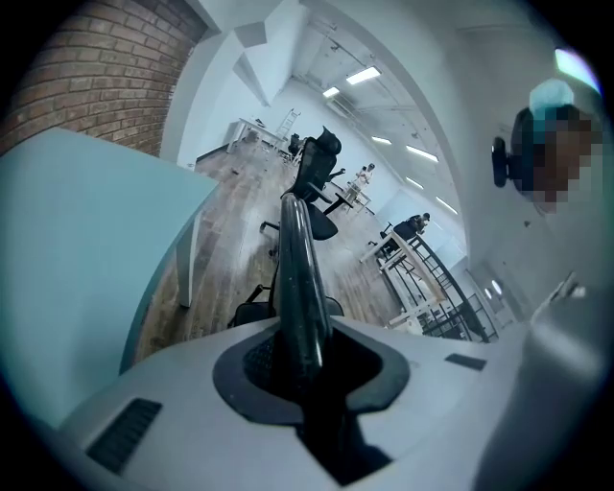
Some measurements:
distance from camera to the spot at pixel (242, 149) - 3.41 m
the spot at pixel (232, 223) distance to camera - 1.36 m
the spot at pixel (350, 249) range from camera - 2.63 m
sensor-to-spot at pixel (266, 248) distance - 1.39 m
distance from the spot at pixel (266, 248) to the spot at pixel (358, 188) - 3.97 m
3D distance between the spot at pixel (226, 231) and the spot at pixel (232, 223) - 0.14 m
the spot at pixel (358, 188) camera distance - 4.25 m
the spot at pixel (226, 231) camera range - 1.25 m
